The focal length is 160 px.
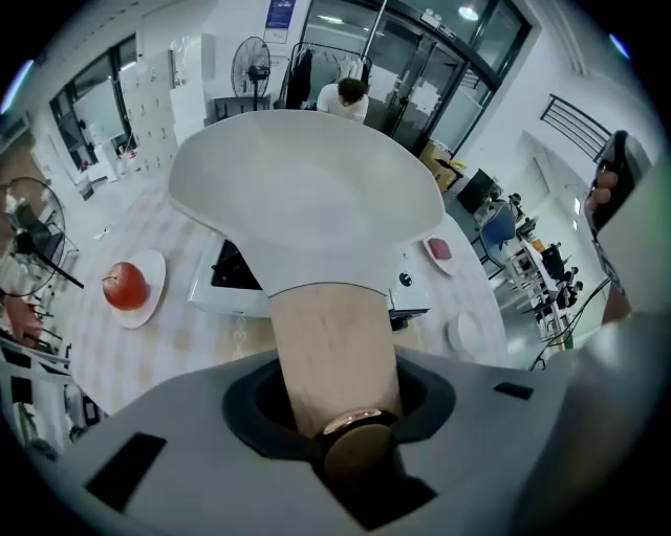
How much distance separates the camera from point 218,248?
0.189 metres

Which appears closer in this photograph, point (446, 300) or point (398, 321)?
point (398, 321)

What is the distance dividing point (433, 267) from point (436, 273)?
0.019 m

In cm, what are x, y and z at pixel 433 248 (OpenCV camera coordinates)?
(27.2, -5.2, 40.4)

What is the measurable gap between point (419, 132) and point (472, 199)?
5.975 ft

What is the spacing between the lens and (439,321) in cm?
31.3

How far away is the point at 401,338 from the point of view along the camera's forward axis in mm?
274

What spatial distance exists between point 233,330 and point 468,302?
0.551 metres

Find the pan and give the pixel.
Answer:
(305, 199)

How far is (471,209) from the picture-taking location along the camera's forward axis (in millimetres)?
2780

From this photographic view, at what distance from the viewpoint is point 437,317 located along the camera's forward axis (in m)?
0.317

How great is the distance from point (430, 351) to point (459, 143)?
468.4cm

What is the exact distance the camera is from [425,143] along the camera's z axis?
2596mm

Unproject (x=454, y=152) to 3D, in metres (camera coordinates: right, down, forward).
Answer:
(2.811, -2.744, 2.771)

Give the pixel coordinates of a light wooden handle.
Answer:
(332, 347)

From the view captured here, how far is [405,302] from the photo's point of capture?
8.47 inches

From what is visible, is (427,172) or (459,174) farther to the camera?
(459,174)

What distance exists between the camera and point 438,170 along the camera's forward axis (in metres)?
2.347

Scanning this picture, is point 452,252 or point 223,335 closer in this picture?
point 223,335
